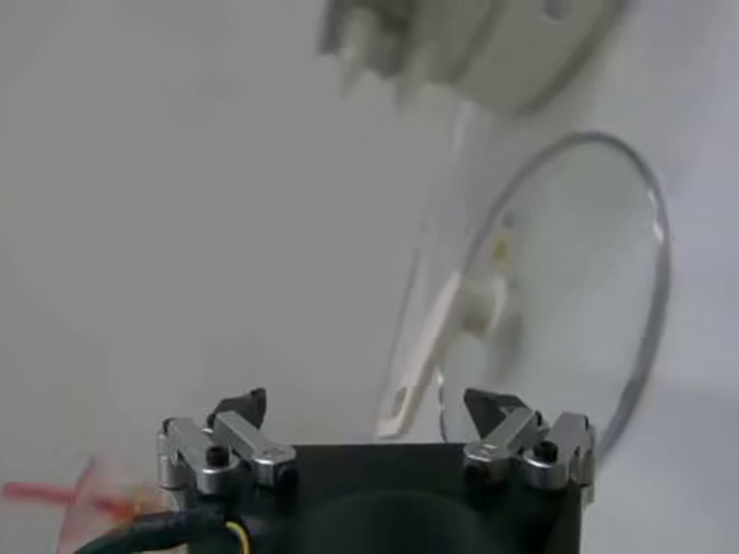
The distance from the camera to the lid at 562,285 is 38.4 cm.
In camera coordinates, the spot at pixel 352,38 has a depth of 42.2 cm.
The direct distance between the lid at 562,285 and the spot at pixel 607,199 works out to 7.0 cm.
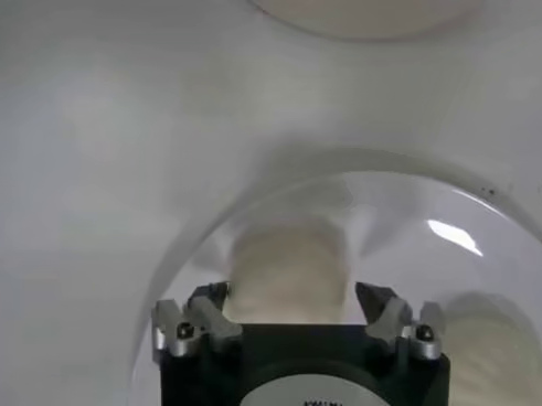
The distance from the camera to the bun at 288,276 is 23.7 cm.
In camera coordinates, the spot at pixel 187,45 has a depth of 28.4 cm.
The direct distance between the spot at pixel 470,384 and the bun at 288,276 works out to 13.0 cm.
